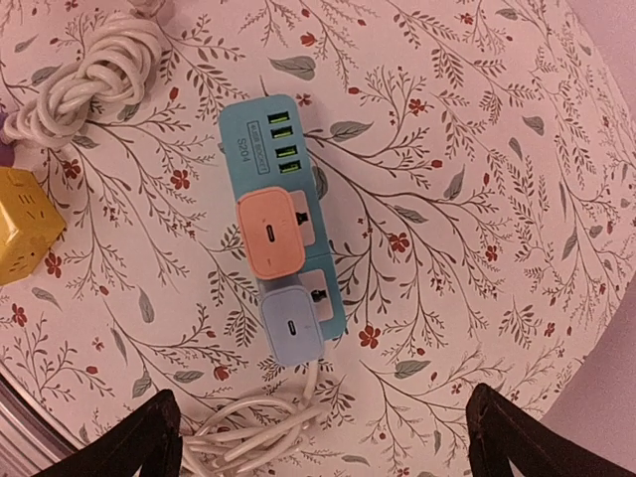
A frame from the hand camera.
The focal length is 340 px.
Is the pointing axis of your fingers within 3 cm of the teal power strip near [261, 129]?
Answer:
no
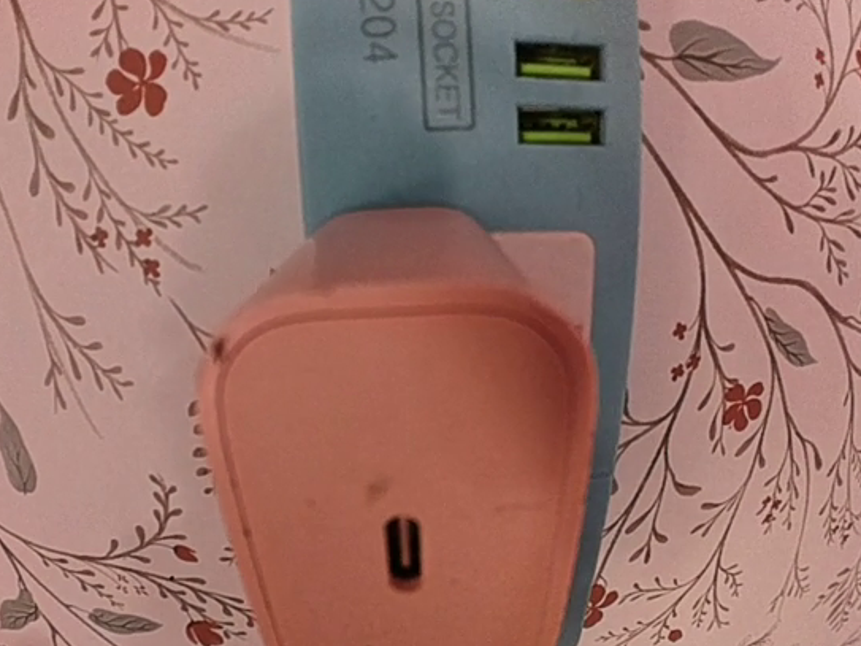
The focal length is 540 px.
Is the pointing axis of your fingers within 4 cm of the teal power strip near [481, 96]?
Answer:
no
